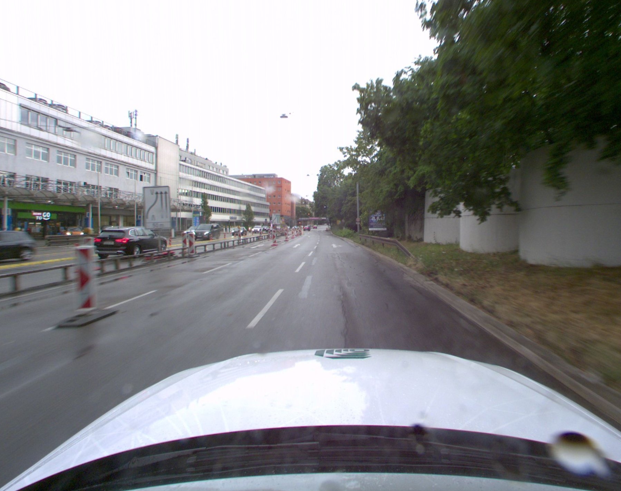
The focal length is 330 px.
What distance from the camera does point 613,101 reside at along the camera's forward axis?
3.79 meters

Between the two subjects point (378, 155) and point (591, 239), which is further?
point (378, 155)

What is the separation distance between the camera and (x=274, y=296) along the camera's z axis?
24.2 feet

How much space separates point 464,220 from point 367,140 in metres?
5.85

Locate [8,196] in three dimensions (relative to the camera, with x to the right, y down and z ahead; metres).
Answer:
(-28.04, -4.69, 33.58)

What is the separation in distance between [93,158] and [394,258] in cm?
5448

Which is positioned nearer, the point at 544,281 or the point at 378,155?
the point at 544,281

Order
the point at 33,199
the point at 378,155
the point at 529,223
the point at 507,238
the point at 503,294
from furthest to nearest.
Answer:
1. the point at 33,199
2. the point at 378,155
3. the point at 507,238
4. the point at 529,223
5. the point at 503,294

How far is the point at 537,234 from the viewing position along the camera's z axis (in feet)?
26.5

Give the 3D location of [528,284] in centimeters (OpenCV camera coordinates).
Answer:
(447, 79, 656)

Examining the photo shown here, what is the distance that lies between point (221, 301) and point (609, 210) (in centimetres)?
824

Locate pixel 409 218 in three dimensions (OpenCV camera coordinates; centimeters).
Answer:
(662, -176, 2161)

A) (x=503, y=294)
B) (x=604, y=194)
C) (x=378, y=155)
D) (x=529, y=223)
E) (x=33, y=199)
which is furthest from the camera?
(x=33, y=199)

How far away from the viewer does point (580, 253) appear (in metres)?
6.95

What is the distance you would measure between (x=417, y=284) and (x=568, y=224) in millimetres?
3702

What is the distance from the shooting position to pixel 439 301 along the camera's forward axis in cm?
670

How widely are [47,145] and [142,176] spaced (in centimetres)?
2641

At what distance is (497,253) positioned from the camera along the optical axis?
10953 millimetres

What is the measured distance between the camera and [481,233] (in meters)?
11.8

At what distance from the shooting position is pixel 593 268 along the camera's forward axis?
6.56 m

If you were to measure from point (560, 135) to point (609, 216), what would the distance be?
2784 mm

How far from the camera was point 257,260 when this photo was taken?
15.1 metres

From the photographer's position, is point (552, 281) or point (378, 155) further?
point (378, 155)
